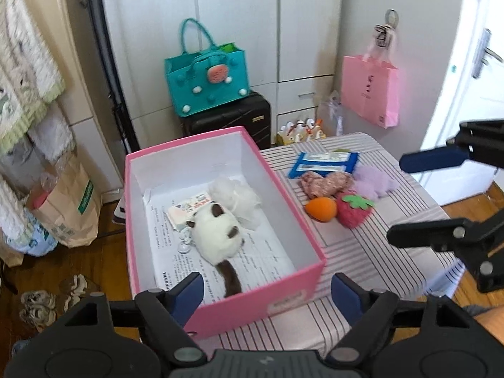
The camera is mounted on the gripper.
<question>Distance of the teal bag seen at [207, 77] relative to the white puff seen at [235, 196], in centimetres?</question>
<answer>around 63.6 cm</answer>
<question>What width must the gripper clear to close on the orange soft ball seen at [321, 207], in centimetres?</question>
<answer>around 5.4 cm</answer>
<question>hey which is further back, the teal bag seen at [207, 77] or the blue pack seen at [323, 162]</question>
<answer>the teal bag</answer>
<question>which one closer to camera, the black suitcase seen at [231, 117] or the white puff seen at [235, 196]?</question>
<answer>the white puff</answer>
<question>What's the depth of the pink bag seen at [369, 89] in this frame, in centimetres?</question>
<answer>around 98.5 cm</answer>
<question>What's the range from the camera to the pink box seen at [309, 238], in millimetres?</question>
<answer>around 300 mm</answer>
